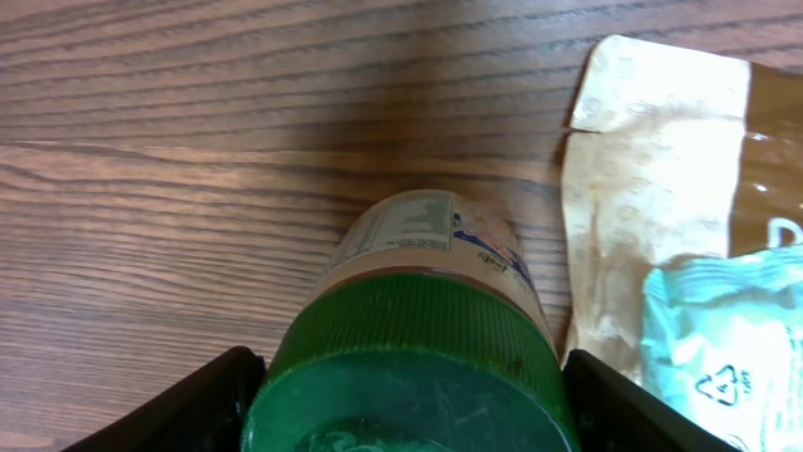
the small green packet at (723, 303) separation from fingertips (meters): 0.077
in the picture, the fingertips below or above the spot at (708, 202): below
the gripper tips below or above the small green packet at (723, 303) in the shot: below
